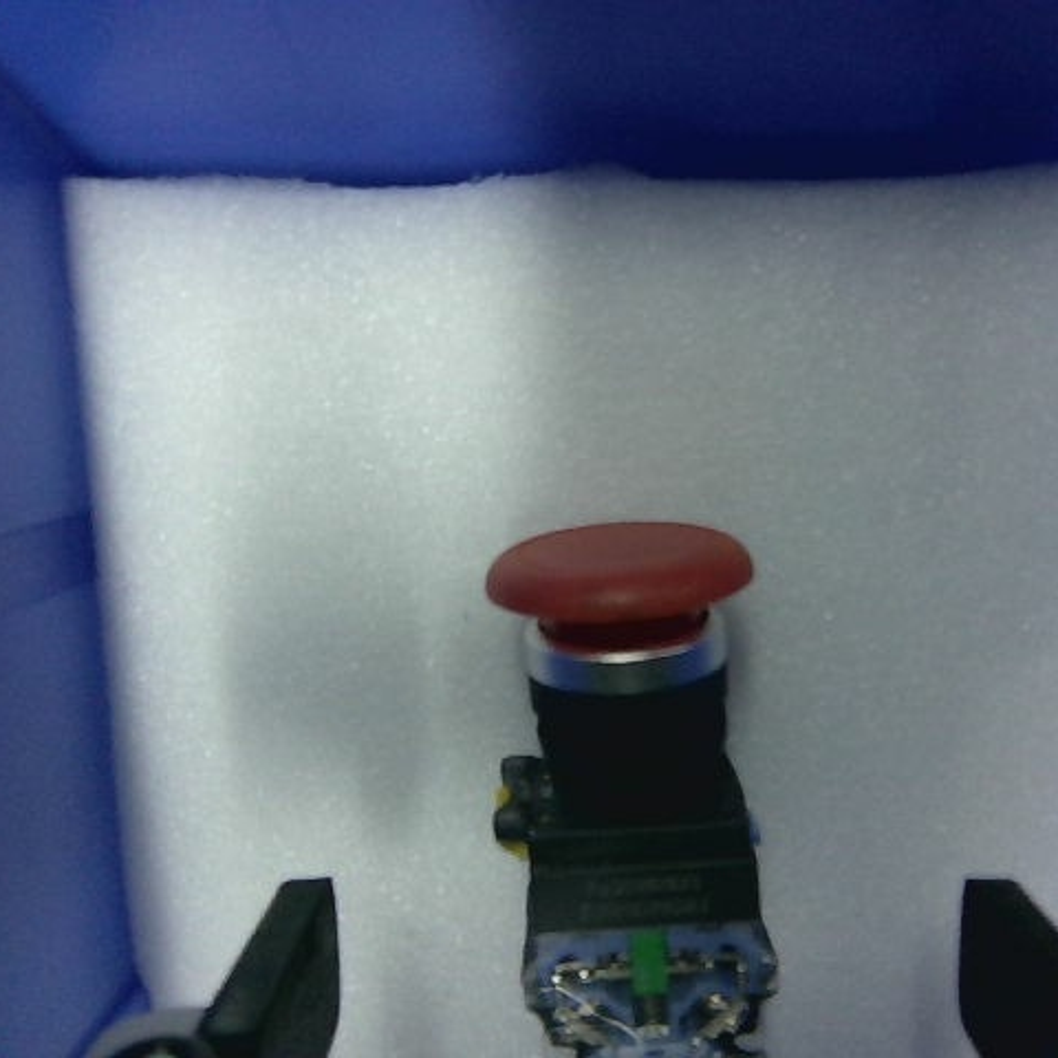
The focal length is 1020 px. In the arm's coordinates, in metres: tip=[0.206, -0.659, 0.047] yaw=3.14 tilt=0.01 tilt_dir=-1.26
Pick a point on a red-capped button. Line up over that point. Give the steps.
Red-capped button: pixel (644, 578)
Where the gripper would land: (658, 899)
Gap right in the image ≈ -0.002 m
Gap up in the image ≈ 0.054 m
Image right, in the arm's axes = (cos(yaw), sin(yaw)) = (cos(3.14), sin(3.14)) = (-1.000, 0.002)
Image up, in the arm's axes = (-sin(yaw), cos(yaw)) = (-0.002, -1.000)
Move = gap right · image right + gap up · image up = -0.002 · (-1.000, 0.002) + 0.054 · (-0.002, -1.000) = (0.002, -0.054) m
Goal = tip + move = (0.206, -0.659) + (0.002, -0.054) = (0.208, -0.713) m
Distance to move = √(0.002² + (-0.054)²) = 0.054 m
Lined up before moving (within 0.02 m)? 0.054 ≥ 0.02, so no
